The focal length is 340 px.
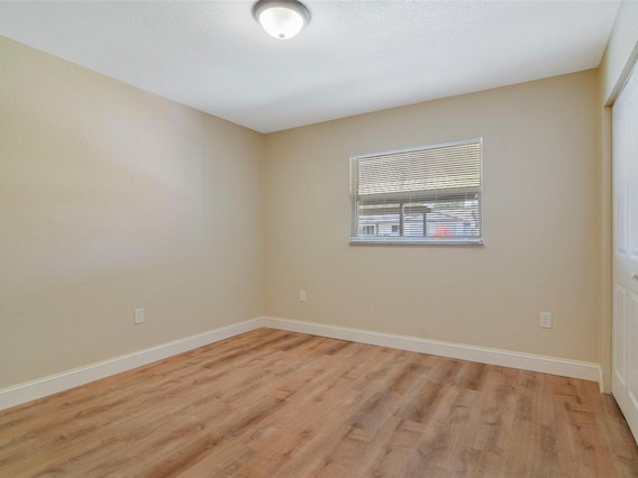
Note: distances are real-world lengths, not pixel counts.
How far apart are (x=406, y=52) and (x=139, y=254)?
8.82 feet

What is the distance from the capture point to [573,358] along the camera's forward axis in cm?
257

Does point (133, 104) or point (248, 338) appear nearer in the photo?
point (133, 104)

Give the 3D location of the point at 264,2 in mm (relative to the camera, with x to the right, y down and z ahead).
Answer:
(-297, -1298, 1874)

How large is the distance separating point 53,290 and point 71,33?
1.73m

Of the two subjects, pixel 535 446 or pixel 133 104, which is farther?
pixel 133 104

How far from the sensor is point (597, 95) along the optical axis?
249 centimetres

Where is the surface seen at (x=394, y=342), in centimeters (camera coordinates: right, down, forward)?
(76, 104, 335)

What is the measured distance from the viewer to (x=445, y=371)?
273 centimetres

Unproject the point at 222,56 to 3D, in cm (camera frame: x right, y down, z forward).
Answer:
(-69, -131, 247)

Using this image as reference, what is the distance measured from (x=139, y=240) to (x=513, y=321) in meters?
3.28

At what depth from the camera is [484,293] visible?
2.92 m

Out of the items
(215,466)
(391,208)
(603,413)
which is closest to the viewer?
(215,466)

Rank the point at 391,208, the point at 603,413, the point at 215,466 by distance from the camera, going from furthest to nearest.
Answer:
1. the point at 391,208
2. the point at 603,413
3. the point at 215,466

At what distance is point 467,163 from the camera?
304 centimetres

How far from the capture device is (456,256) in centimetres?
305

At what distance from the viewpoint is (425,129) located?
10.6 feet

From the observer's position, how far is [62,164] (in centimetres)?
254

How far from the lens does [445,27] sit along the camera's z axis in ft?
6.82

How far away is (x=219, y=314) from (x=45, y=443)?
1.92 metres

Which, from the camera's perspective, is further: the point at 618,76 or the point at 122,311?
the point at 122,311

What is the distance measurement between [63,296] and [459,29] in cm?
328

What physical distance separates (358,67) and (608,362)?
2740mm
